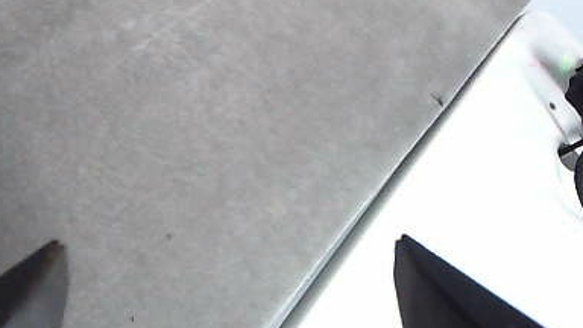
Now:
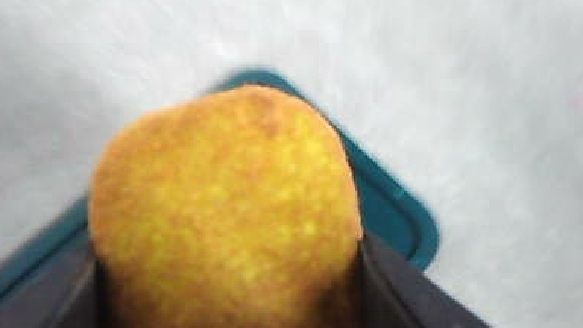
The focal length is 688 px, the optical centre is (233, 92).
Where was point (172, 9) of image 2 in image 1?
out of view
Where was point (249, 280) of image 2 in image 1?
out of view
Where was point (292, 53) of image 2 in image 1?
out of view
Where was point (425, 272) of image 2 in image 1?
out of view
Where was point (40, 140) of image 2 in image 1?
out of view
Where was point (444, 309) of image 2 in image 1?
on the gripper
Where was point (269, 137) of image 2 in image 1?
out of view
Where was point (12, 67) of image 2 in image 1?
out of view
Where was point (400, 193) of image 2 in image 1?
out of view
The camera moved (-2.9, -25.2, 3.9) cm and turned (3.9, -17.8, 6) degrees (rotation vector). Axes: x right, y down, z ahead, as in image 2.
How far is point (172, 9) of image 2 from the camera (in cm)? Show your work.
Same point in image 1: out of view, so can't triangulate
Estimated depth: about 46.9 cm
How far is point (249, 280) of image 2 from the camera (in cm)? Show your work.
Same point in image 1: out of view, so can't triangulate
Estimated depth: about 10.6 cm
